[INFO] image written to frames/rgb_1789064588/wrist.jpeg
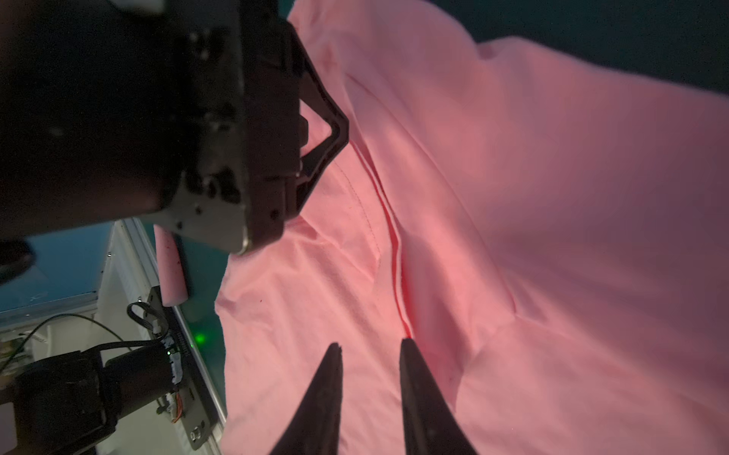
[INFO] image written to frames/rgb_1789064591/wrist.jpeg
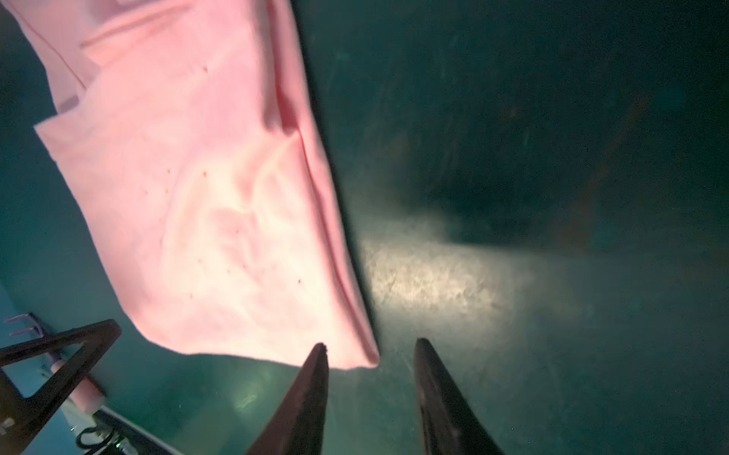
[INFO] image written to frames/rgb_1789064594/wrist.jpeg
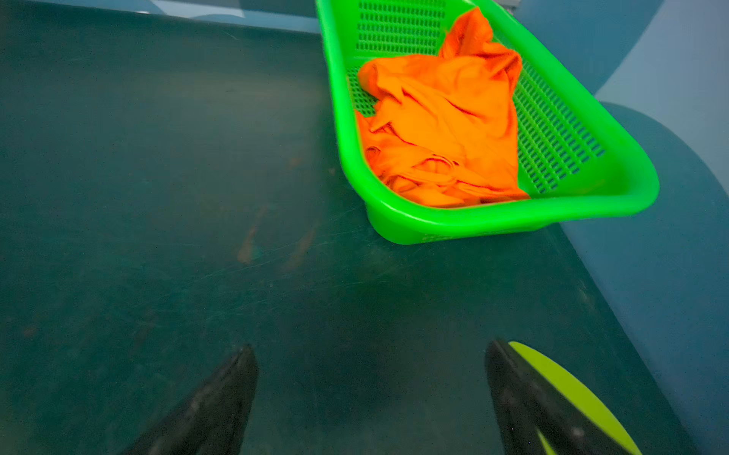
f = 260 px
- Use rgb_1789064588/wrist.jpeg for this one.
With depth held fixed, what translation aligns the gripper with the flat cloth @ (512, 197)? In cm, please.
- Right 7.8 centimeters; up 3.6 centimeters
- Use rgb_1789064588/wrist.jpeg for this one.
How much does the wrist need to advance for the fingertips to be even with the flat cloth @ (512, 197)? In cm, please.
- Approximately 5.9 centimeters
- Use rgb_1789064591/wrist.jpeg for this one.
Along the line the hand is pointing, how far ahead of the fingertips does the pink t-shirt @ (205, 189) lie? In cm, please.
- Approximately 7.2 centimeters
